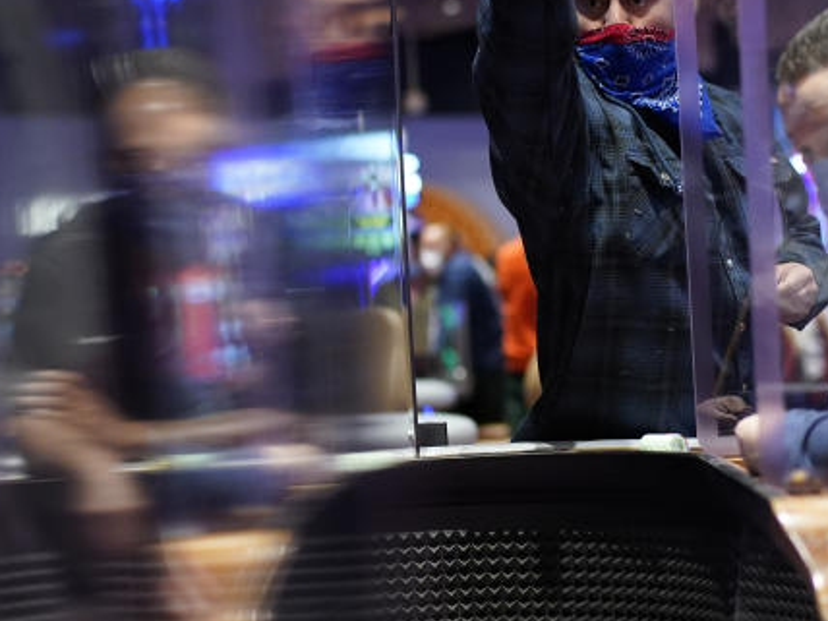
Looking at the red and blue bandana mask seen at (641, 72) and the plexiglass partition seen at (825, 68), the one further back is the red and blue bandana mask.
